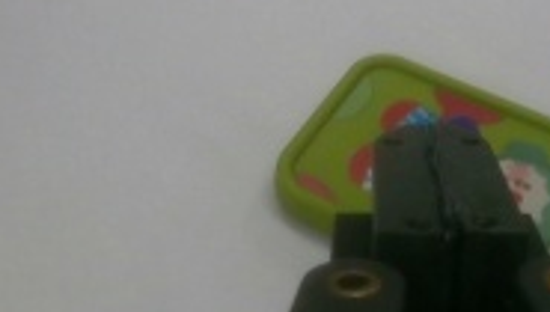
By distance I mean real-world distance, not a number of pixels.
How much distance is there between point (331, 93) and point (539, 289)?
6.58 inches

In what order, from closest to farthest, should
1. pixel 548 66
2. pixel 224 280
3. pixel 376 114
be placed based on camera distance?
pixel 224 280 < pixel 376 114 < pixel 548 66

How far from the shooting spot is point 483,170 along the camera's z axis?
8.6 centimetres

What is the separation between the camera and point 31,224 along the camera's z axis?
218mm

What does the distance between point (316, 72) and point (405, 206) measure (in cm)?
17.9

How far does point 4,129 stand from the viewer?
243 mm

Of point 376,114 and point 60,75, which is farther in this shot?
point 60,75

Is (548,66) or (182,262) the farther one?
(548,66)

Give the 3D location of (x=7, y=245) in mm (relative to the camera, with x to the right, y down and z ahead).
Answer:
(-81, 27, 214)

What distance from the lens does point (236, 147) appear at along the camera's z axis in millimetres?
233

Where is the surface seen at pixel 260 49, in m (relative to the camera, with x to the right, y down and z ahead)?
(-0.005, -0.043, 0.263)

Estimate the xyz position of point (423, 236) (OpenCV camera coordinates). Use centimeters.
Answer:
(1.7, 0.9, 7.4)

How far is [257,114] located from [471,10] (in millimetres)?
108

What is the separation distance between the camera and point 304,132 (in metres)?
0.218

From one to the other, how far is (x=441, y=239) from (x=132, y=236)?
0.506 feet

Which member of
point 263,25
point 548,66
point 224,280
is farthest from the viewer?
point 263,25

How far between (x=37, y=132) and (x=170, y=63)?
0.054 metres

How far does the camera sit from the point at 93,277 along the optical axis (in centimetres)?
20.5

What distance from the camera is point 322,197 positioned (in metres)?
0.203

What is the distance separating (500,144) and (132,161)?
0.414 ft

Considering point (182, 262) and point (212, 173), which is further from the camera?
point (212, 173)

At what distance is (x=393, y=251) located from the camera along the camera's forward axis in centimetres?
7.4

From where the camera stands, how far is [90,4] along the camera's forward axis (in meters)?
0.284
